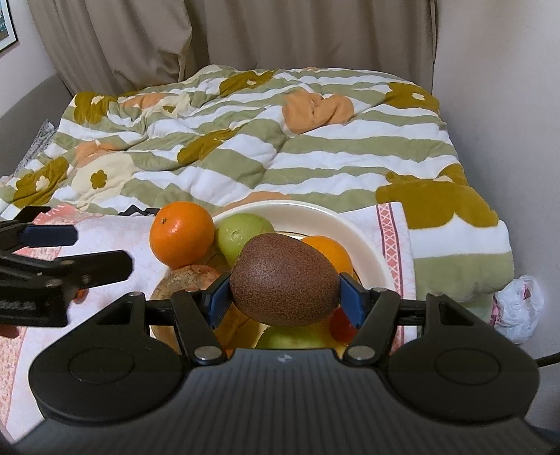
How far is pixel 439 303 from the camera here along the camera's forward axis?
7.6 centimetres

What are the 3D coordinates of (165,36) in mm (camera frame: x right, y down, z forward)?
(-550, -838, 923)

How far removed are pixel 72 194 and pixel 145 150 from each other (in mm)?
313

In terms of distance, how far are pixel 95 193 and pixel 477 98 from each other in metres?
1.259

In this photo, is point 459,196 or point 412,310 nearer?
point 412,310

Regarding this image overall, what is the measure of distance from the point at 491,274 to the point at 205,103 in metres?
1.047

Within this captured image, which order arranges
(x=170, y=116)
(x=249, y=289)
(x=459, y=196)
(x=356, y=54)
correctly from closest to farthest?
(x=249, y=289), (x=459, y=196), (x=170, y=116), (x=356, y=54)

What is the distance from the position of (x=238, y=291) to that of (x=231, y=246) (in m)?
0.093

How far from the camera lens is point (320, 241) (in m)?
0.199

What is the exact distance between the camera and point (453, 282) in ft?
1.053

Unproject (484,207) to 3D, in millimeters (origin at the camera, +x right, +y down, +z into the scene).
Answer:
(335, -14, 340)

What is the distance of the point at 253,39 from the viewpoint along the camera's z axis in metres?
1.067

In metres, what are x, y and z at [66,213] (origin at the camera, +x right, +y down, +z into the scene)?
(-0.435, -0.004, 0.393)

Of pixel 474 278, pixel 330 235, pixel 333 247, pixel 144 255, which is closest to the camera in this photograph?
pixel 333 247

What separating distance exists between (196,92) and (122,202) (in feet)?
1.827

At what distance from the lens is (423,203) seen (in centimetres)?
38.1

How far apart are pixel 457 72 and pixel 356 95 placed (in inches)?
16.74

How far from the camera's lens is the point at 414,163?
56.5cm

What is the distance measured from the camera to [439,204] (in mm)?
365

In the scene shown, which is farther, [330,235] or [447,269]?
[447,269]

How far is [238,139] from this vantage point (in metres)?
0.636

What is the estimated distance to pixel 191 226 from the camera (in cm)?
19.4

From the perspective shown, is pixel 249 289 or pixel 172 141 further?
pixel 172 141
